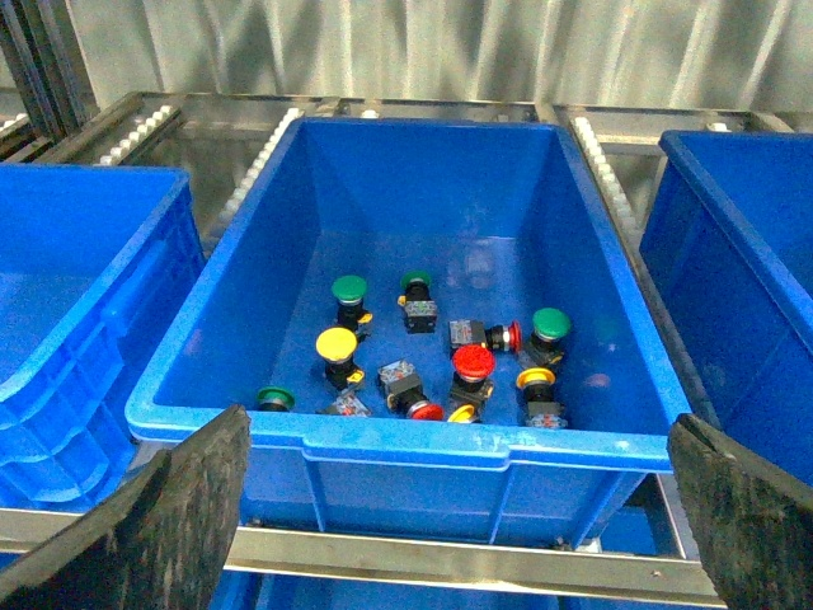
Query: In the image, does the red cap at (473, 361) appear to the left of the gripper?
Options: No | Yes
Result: No
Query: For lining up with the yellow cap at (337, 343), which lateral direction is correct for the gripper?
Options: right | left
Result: left
